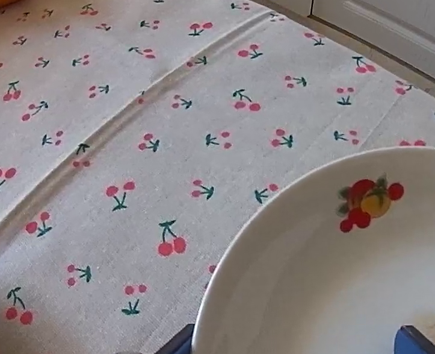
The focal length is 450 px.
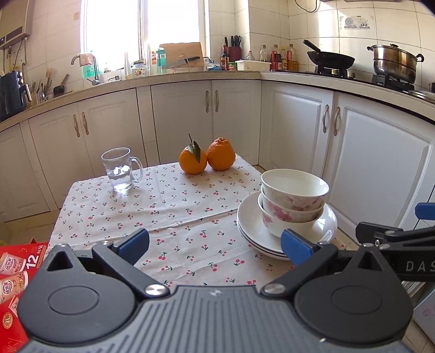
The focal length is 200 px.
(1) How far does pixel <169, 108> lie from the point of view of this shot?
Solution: 116.6 centimetres
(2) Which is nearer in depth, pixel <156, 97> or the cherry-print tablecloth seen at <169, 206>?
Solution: The cherry-print tablecloth seen at <169, 206>
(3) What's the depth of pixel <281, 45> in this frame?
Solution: 140.4 centimetres
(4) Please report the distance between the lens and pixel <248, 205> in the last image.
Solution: 38.7 centimetres
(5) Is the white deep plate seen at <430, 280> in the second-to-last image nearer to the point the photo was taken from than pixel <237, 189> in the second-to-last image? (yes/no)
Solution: Yes
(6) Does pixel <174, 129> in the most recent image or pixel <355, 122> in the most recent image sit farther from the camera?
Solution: Pixel <174, 129> in the most recent image
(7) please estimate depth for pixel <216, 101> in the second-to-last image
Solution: 24.1 centimetres
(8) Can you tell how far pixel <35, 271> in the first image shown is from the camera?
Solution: 19.1 centimetres
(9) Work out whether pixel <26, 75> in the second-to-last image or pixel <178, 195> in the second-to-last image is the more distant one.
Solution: Pixel <26, 75> in the second-to-last image
